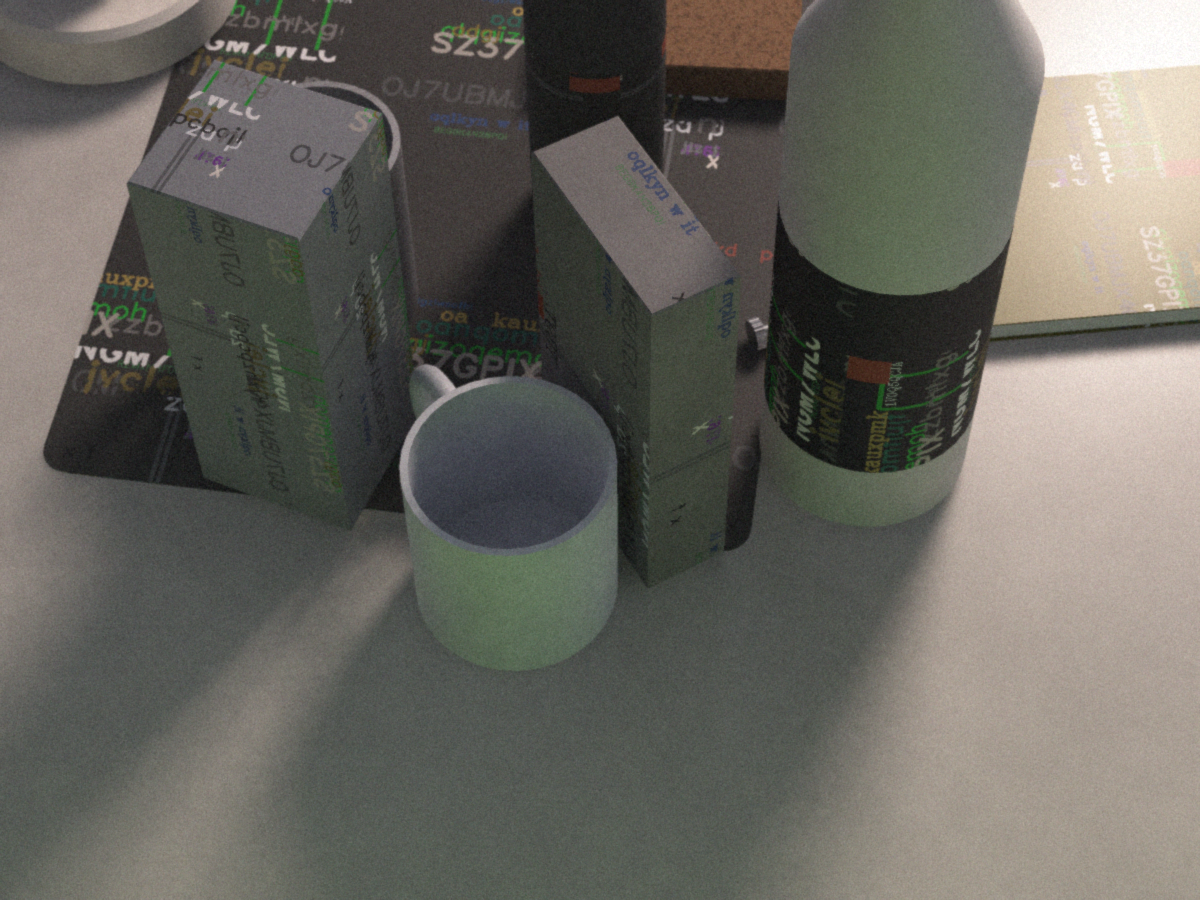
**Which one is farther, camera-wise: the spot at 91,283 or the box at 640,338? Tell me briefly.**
My answer is the spot at 91,283.

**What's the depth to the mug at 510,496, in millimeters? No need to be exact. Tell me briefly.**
I'd say 986 millimetres.

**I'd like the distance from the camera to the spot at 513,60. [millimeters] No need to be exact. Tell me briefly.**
It's about 1138 millimetres away.

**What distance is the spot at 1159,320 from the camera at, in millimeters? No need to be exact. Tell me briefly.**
Maybe 1042 millimetres.

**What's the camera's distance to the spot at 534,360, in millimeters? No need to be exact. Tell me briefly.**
That's 1035 millimetres.

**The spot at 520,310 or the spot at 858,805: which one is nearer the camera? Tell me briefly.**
The spot at 858,805 is nearer.

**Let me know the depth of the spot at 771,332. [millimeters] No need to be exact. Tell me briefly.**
Roughly 936 millimetres.

